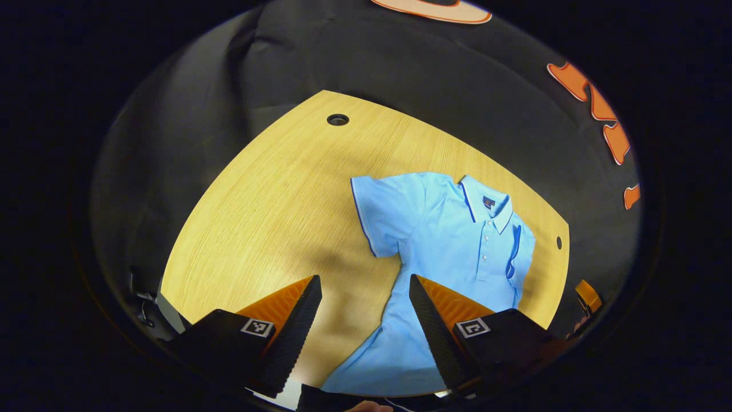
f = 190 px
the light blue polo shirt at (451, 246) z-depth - 300 mm.
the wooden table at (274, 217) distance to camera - 278 mm.
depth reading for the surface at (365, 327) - 230 mm.
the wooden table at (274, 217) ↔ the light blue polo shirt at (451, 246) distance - 313 mm.
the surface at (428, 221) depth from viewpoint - 316 mm.
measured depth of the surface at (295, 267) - 252 mm.
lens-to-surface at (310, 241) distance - 273 mm.
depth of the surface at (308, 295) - 114 mm.
